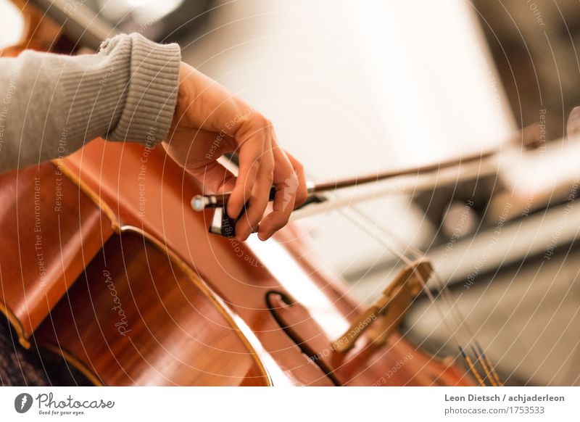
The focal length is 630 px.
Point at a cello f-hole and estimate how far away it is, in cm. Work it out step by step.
Pixel: (295, 334)
Endpoints: (267, 292), (336, 386)
Apparent size = √((336 - 267)² + (386 - 292)²) = 117 px
Physical size ≈ 10.0 cm
Depth = focal length · physical size / apparent size = 630 · 10.0 / 117 = 53.8 cm
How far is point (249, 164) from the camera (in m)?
0.486
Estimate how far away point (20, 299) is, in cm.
52.5
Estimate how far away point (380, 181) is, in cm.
64.8
